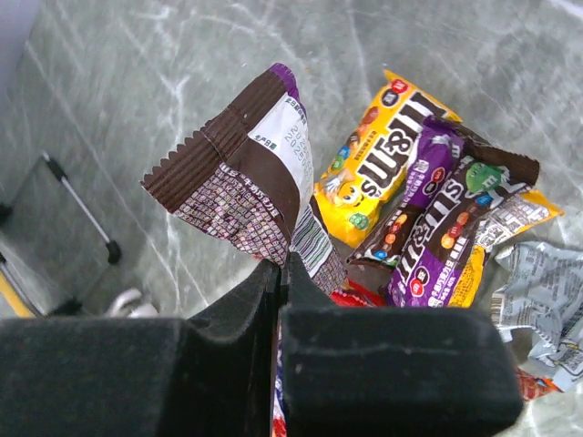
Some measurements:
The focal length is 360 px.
Q: Where in the image do you see a brown candy packet, and how far from the camera (in centimeters)? Return JSON.
A: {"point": [240, 182], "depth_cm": 11.3}
Q: Give the pixel coordinates of a silver wrapper. Return JSON.
A: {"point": [547, 290]}
Q: What's the 3D distance the surface at (x=381, y=207) to the surface at (x=313, y=302) (centimeters)? Return JSON.
A: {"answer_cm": 19.1}
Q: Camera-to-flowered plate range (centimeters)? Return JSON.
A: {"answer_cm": null}
